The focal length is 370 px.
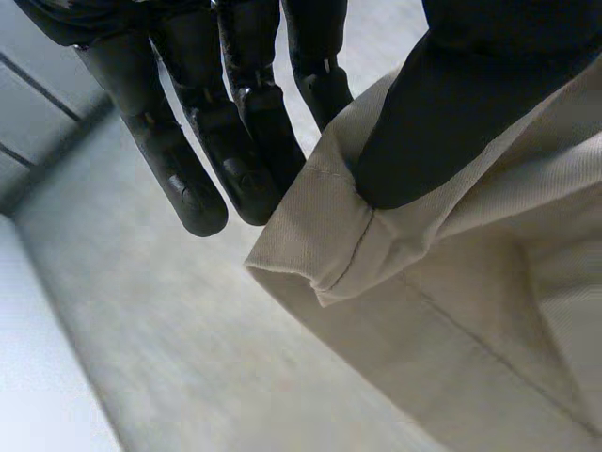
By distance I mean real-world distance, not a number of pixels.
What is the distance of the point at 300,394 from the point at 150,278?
34.3 cm

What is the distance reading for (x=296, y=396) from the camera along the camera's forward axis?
0.52m

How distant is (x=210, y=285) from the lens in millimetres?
623

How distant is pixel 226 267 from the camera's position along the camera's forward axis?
625mm

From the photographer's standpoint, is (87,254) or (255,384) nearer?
(255,384)

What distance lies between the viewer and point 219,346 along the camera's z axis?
58.1 cm

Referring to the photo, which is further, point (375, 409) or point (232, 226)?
point (232, 226)

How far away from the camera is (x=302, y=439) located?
51.1 cm

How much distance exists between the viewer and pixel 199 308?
0.61m

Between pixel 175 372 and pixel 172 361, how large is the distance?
19 millimetres

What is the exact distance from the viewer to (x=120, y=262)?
70.5 centimetres

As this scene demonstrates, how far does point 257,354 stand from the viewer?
55.8 cm

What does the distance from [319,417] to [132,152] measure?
25.78 inches

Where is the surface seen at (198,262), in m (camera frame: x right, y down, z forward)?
(-0.179, 0.058, 0.641)

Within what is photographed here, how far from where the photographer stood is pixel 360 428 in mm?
493

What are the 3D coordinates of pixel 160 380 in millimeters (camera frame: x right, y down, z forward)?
(-227, 243, 588)

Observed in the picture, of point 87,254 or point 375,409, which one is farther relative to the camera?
point 87,254

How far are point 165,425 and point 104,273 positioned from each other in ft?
1.02

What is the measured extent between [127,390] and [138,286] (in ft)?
0.57

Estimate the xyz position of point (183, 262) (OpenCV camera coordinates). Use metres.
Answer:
(-0.210, 0.059, 0.657)

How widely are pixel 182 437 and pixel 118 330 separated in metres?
0.22
